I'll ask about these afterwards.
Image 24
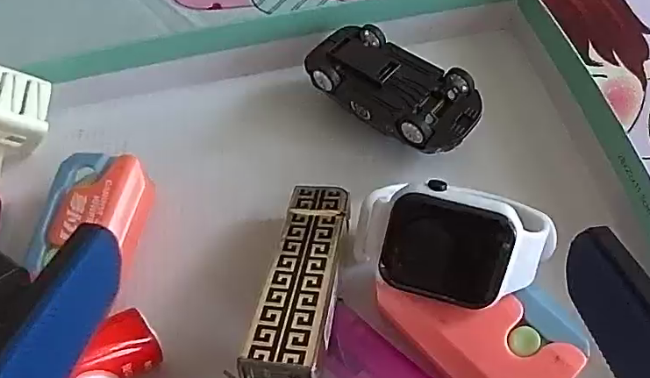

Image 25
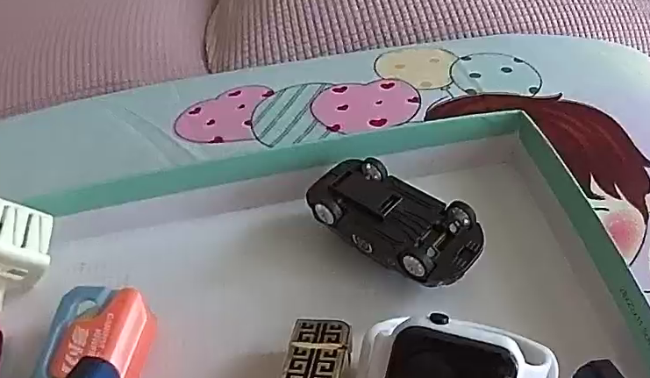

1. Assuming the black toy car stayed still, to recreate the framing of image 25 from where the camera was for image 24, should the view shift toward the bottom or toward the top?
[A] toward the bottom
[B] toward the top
B
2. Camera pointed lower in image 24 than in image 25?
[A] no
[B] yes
B
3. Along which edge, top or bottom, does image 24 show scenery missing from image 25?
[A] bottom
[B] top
A
